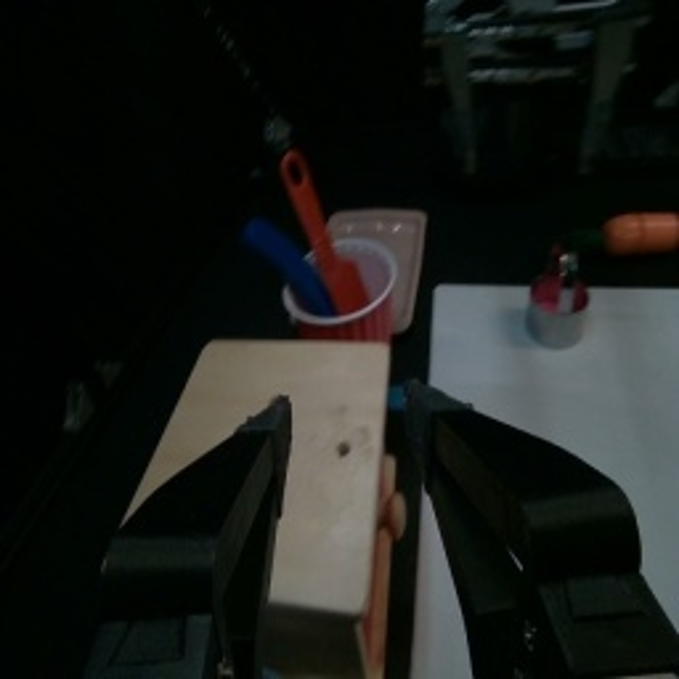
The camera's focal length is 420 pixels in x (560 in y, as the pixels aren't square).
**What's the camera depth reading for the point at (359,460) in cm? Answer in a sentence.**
The camera is 23.4 centimeters from the point at (359,460).

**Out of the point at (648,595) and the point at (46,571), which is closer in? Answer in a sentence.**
It looks like the point at (648,595) is nearer.

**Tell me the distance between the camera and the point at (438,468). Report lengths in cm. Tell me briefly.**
Around 12.2 centimeters.

